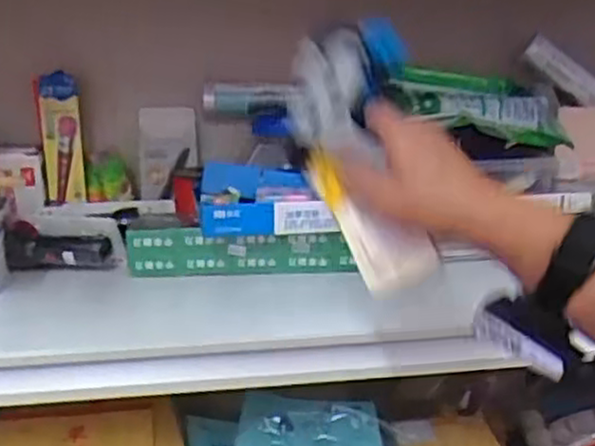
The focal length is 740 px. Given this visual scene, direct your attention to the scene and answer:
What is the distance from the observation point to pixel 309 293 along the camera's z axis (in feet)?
2.917

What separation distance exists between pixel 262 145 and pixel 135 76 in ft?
1.171

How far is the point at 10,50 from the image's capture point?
4.022 feet

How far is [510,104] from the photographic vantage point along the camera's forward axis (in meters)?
0.971

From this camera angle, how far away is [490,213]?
0.458 meters

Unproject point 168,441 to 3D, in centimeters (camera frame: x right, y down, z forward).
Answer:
(-14.8, 25.2, 85.0)

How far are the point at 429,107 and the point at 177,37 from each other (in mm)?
449

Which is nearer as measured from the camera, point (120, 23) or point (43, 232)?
point (43, 232)

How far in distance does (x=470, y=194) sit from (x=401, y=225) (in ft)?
0.201

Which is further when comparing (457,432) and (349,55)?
(457,432)

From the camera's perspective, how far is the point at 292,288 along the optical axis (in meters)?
0.905

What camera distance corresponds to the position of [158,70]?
4.152ft

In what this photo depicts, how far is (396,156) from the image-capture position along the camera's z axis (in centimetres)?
50.1

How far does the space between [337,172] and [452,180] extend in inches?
3.93

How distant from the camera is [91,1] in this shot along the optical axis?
108.7 centimetres

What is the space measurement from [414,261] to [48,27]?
2.795ft

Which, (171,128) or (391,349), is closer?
(391,349)

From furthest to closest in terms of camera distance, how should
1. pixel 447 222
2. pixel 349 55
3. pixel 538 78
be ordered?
pixel 538 78 → pixel 349 55 → pixel 447 222

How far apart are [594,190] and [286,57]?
0.578 metres

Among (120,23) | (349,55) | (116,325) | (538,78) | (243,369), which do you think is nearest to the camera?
(349,55)

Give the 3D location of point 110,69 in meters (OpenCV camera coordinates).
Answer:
(-0.309, -0.253, 1.255)

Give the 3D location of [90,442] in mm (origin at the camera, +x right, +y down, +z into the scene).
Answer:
(-235, 250, 846)

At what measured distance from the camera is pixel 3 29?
1177 millimetres
